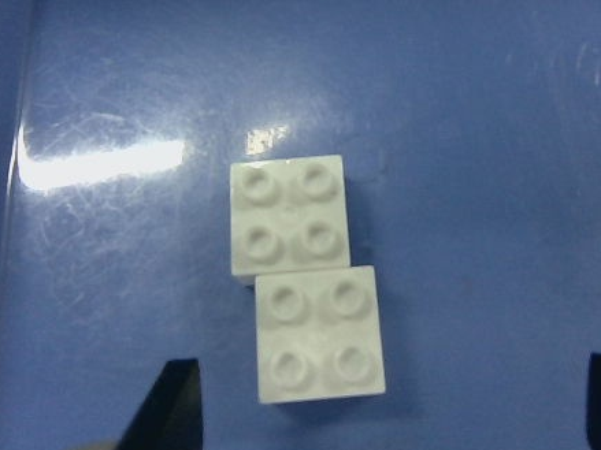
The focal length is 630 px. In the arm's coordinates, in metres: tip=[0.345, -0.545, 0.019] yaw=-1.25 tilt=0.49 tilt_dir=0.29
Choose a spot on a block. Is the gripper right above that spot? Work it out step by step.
Block: pixel (318, 323)
Where the gripper would land: (391, 375)
Offset right in the image ≈ -0.019 m
Offset up in the image ≈ 0.013 m
Image right, in the arm's axes = (cos(yaw), sin(yaw)) = (cos(-1.25), sin(-1.25)) = (0.315, -0.949)
Image up, in the arm's axes = (-sin(yaw), cos(yaw)) = (0.949, 0.315)
Move = offset right · image right + offset up · image up = -0.019 · (0.315, -0.949) + 0.013 · (0.949, 0.315) = (0.006, 0.022) m
Target = tip + move = (0.345, -0.545) + (0.006, 0.022) = (0.351, -0.523) m
Length of the move = √(0.006² + 0.022²) = 0.023 m
Lined up (within 0.02 m)? 0.023 ≥ 0.02, so no
